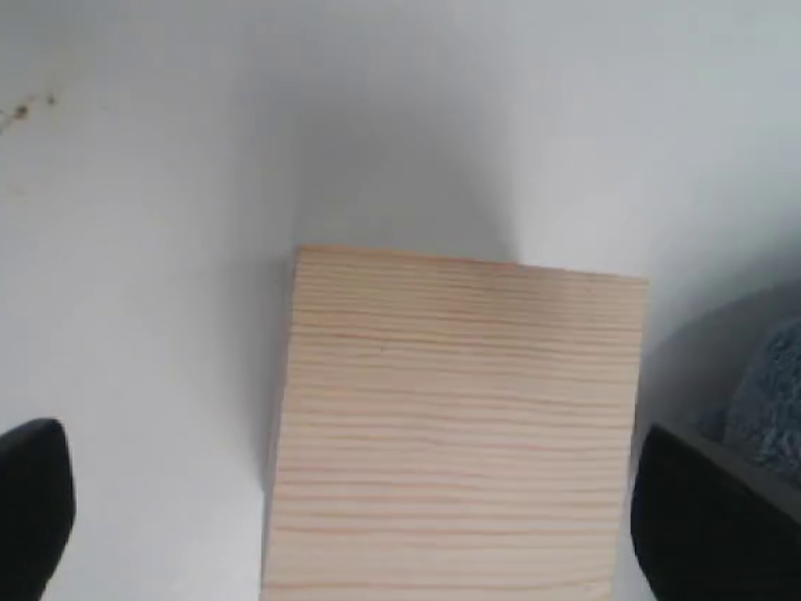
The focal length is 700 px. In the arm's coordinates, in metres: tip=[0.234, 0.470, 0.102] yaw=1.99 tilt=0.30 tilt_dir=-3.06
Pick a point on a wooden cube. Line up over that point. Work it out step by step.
Wooden cube: at (453, 441)
Going straight down, the gripper lands at: (338, 460)
Error right in the image: about 0.025 m
Error up in the image: about 0.004 m
Image right, in the arm's axes = (cos(yaw), sin(yaw)) = (cos(1.99), sin(1.99)) = (-0.407, 0.913)
Image up, in the arm's axes = (-sin(yaw), cos(yaw)) = (-0.913, -0.407)
Move = error right * image right + error up * image up = 0.025 * (-0.407, 0.913) + 0.004 * (-0.913, -0.407) = (-0.014, 0.021) m
Target = tip + move = (0.234, 0.470) + (-0.014, 0.021) = (0.220, 0.491) m
Length of the move = sqrt((-0.014)^2 + 0.021^2) = 0.025 m
Already lined up (within 0.02 m)? 0.025 >= 0.02, so no
